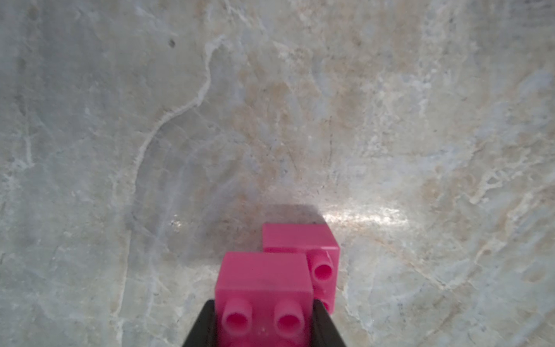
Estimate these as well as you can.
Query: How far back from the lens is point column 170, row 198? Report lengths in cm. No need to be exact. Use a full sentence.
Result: Point column 170, row 198 is at a depth of 12 centimetres.
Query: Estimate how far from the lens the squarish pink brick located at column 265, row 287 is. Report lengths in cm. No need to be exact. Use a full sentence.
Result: The estimated depth of the squarish pink brick located at column 265, row 287 from the camera is 8 centimetres.
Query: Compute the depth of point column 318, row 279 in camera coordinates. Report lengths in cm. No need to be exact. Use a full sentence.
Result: The distance from the camera to point column 318, row 279 is 10 centimetres.
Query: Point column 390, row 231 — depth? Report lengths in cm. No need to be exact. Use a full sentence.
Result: Along the camera's viewing axis, point column 390, row 231 is 13 centimetres out.
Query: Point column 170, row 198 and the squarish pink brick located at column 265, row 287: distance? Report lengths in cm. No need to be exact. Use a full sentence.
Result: The straight-line distance between point column 170, row 198 and the squarish pink brick located at column 265, row 287 is 6 centimetres.
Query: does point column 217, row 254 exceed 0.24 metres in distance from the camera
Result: no
